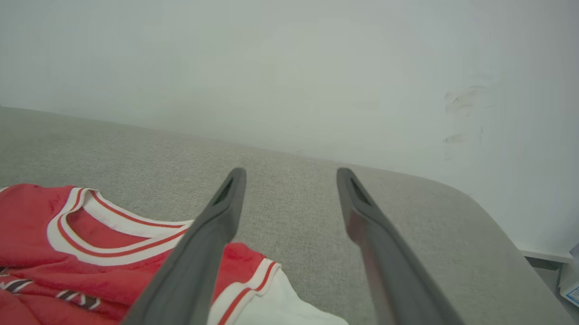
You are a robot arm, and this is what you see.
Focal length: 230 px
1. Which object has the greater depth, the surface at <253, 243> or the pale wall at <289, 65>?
The pale wall at <289, 65> is further away.
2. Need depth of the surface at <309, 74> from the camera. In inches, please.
20in or so.
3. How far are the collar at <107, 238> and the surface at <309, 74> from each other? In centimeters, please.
Straight line: 46cm.
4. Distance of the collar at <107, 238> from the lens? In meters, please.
Roughly 0.21m.
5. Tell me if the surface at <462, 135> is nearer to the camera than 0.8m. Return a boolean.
true
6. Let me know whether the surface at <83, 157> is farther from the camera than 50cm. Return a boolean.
false
